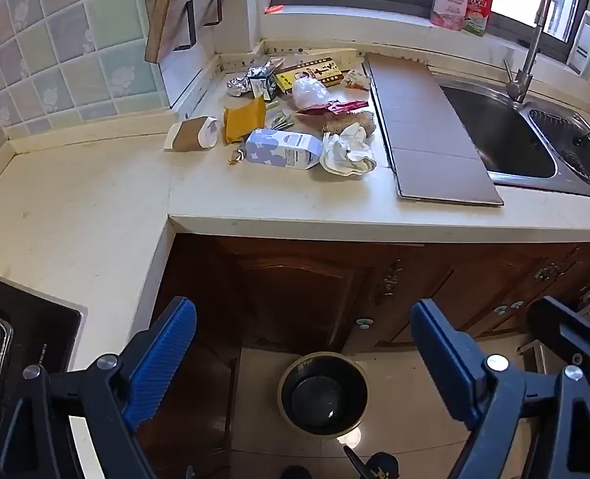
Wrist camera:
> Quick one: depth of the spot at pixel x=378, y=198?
It's about 37.0cm away.
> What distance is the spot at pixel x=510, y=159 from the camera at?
It's about 64.5cm away.
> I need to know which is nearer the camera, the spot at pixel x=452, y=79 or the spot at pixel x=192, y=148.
Going with the spot at pixel x=192, y=148.
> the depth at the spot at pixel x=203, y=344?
It's 59.6cm away.
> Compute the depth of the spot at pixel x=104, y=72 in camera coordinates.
36.7cm, roughly.
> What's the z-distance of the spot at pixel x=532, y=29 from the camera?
59.5cm, roughly.
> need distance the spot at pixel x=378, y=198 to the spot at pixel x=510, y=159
I get 57.4cm.
